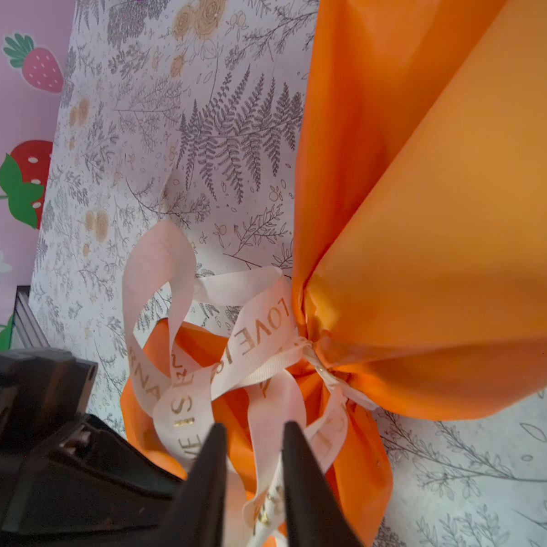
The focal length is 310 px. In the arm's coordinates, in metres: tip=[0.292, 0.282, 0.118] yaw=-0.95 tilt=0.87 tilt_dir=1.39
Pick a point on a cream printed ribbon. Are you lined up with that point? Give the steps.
Cream printed ribbon: at (267, 346)
Going straight down, the gripper lands at: (326, 400)
Error right in the picture: about -0.020 m
Error up in the picture: about 0.023 m
Picture right, in the arm's axes = (cos(yaw), sin(yaw)) = (cos(-0.95), sin(-0.95)) = (0.582, -0.813)
Picture up, in the arm's axes = (-sin(yaw), cos(yaw)) = (0.813, 0.582)
Move = error right * picture right + error up * picture up = -0.020 * (0.582, -0.813) + 0.023 * (0.813, 0.582) = (0.007, 0.030) m
Target = tip + move = (0.292, 0.282) + (0.007, 0.030) = (0.299, 0.312) m
Distance to move = sqrt(0.007^2 + 0.030^2) = 0.031 m
Lined up (within 0.02 m)? 0.031 >= 0.02, so no
